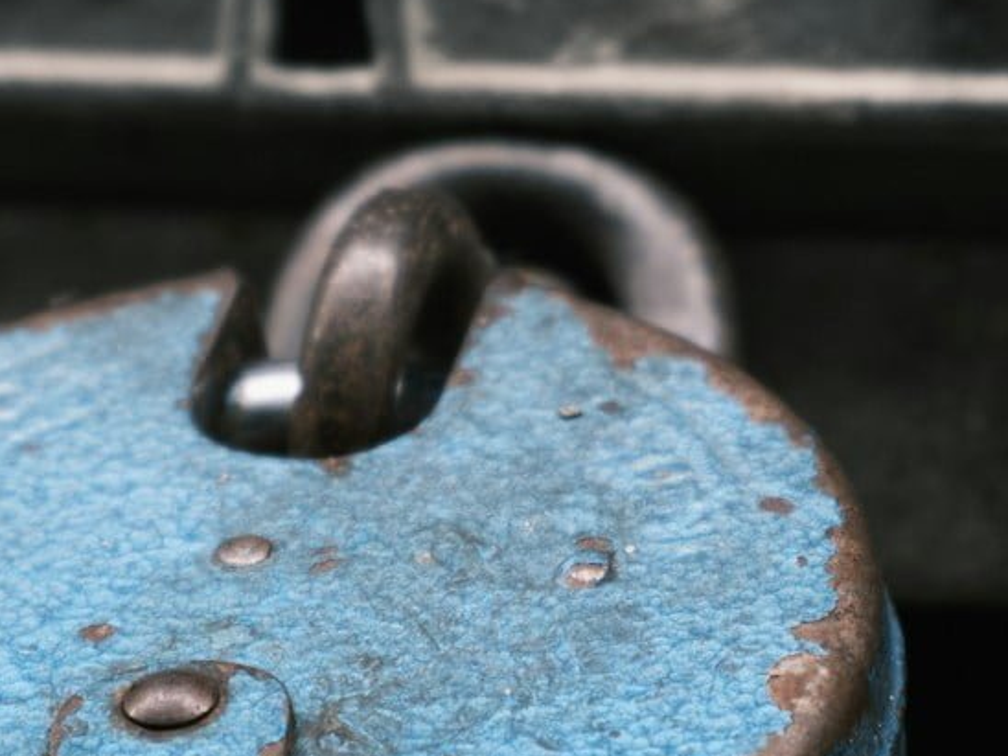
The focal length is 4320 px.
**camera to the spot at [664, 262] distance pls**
0.307 meters.

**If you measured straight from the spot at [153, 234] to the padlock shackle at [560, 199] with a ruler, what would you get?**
0.037 meters.

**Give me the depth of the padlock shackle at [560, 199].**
0.314 meters.

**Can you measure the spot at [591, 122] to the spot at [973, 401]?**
0.036 meters.

